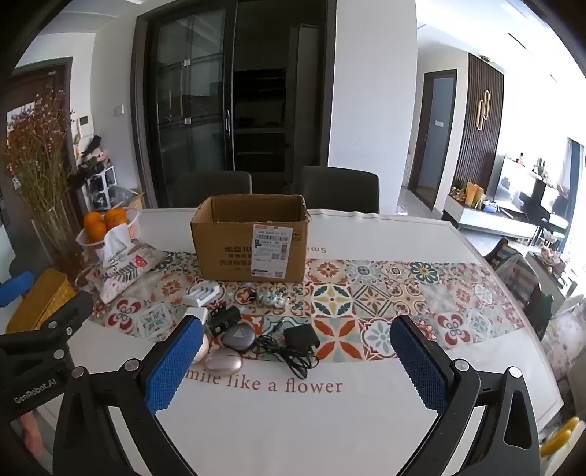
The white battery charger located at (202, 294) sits 0.45 metres from the camera.
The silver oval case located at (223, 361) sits 0.31 metres from the camera.
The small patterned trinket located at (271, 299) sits 0.44 metres from the camera.
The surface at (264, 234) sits 0.43 metres from the camera.
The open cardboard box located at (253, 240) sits 0.44 metres from the camera.
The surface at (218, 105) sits 1.35 metres from the camera.
